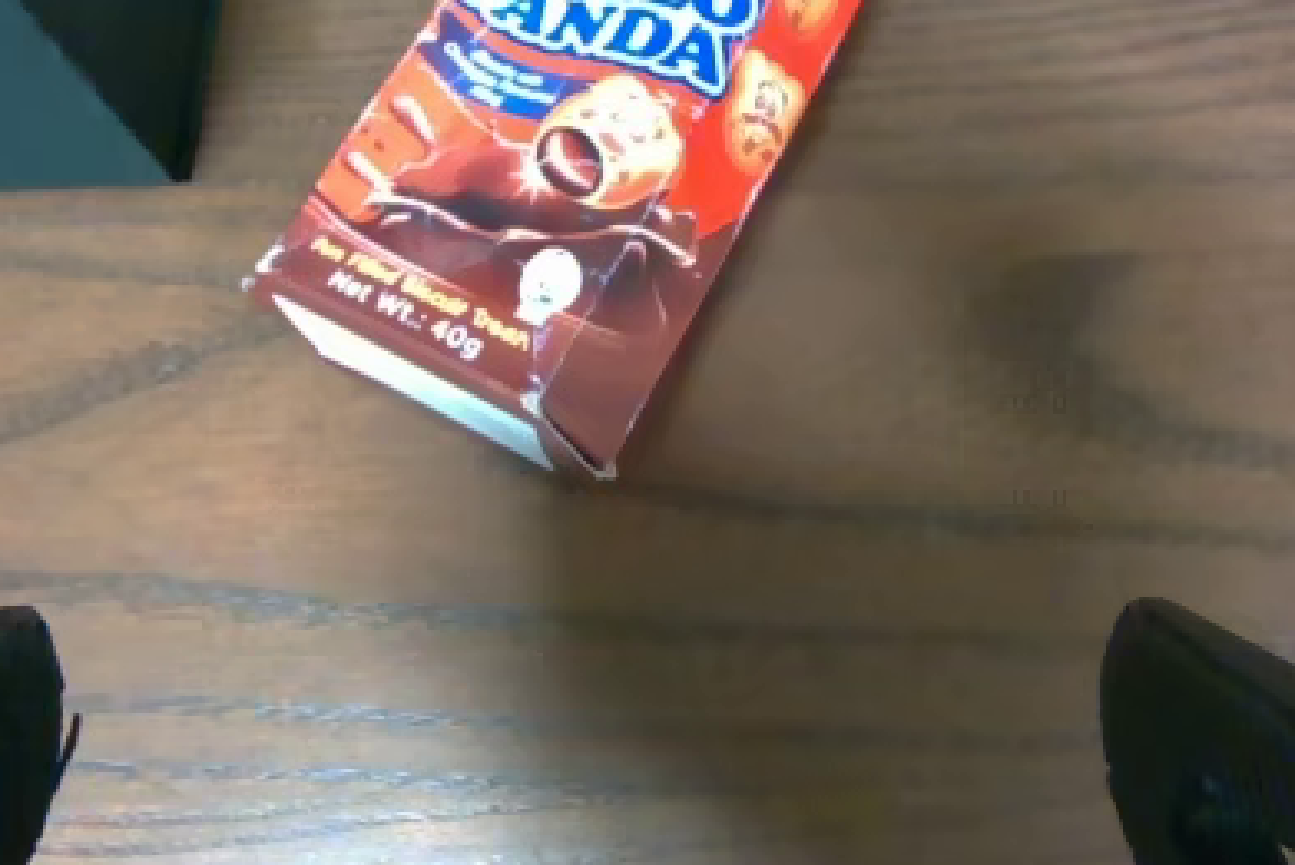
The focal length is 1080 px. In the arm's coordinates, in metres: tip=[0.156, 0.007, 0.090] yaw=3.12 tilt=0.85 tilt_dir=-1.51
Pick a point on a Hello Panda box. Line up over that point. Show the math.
Hello Panda box: at (591, 84)
Spot straight below the gripper: (615, 729)
Gap right in the picture ≈ -0.001 m
Gap up in the picture ≈ 0.102 m
Picture right, in the arm's axes = (cos(yaw), sin(yaw)) = (cos(3.12), sin(3.12)) = (-1.000, 0.022)
Picture up, in the arm's axes = (-sin(yaw), cos(yaw)) = (-0.022, -1.000)
Move = gap right * picture right + gap up * picture up = -0.001 * (-1.000, 0.022) + 0.102 * (-0.022, -1.000) = (-0.001, -0.102) m
New position = tip + move = (0.156, 0.007) + (-0.001, -0.102) = (0.155, -0.095) m
Length of the move = sqrt((-0.001)^2 + (-0.102)^2) = 0.102 m
Already lined up (within 0.02 m)? 0.102 >= 0.02, so no
